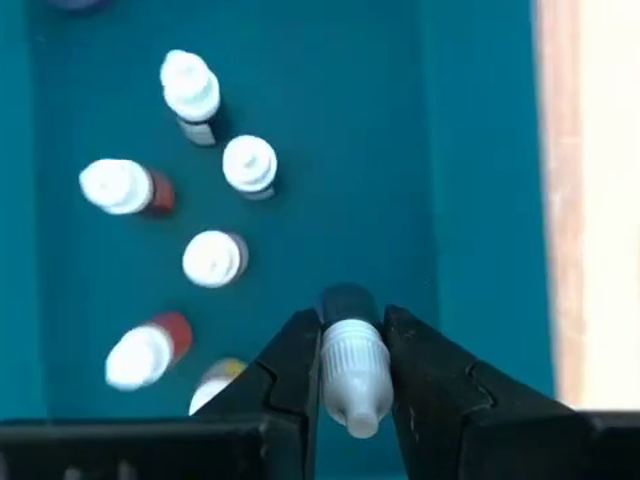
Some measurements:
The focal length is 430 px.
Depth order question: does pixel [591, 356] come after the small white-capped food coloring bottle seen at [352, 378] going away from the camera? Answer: Yes.
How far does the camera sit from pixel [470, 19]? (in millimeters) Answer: ~182 millimeters.
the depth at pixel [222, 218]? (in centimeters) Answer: ~18.3 centimeters.
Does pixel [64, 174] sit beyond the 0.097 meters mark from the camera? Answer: Yes.
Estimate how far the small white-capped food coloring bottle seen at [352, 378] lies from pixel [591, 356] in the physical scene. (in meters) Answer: ~0.157 meters.
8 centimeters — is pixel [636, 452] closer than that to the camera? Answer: Yes.
